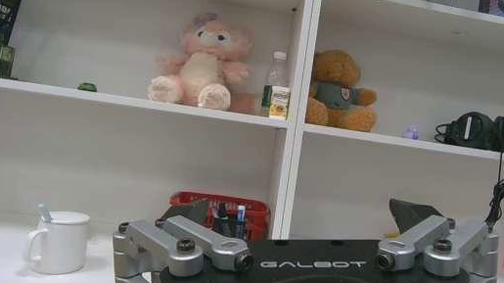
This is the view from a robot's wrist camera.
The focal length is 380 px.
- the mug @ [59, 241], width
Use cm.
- 10.0 cm
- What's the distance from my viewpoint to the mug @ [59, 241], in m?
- 0.675 m
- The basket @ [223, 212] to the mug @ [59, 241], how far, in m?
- 0.317 m
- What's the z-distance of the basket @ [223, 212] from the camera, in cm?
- 84.3 cm
